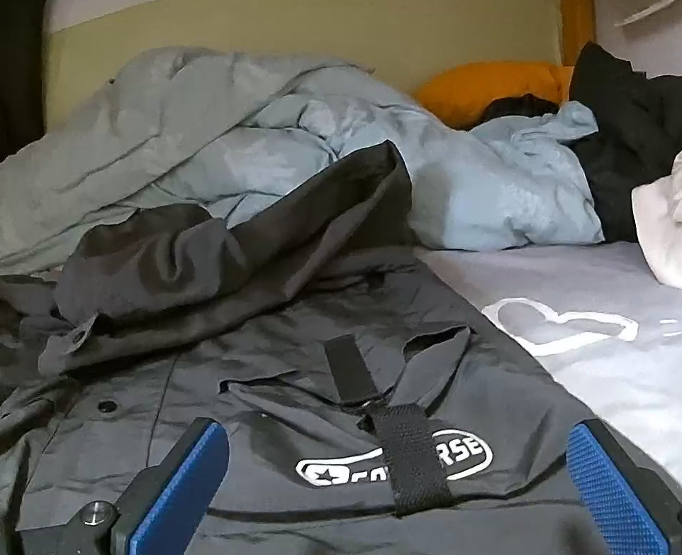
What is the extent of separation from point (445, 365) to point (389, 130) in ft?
1.560

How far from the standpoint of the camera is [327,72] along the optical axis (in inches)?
28.78

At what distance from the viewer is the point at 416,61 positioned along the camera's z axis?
3.364 ft

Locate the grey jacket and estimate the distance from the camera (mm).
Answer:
(272,459), 202 mm

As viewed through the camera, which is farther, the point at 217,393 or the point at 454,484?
the point at 217,393

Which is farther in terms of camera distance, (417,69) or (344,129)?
(417,69)

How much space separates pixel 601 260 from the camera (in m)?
0.463

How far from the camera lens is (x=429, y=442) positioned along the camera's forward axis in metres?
0.191

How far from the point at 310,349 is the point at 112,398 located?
16.8 centimetres

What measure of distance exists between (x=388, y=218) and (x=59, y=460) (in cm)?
40.0

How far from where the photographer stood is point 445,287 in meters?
0.389

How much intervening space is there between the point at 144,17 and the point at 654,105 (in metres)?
1.143

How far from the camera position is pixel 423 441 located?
191 mm

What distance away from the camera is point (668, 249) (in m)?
0.383

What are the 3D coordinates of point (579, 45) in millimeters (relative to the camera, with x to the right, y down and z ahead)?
(670, -696, 1007)

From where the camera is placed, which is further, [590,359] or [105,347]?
[105,347]

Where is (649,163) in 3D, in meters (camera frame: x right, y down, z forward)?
(0.440, -0.174, 0.502)

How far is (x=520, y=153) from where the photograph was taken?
58.1 centimetres
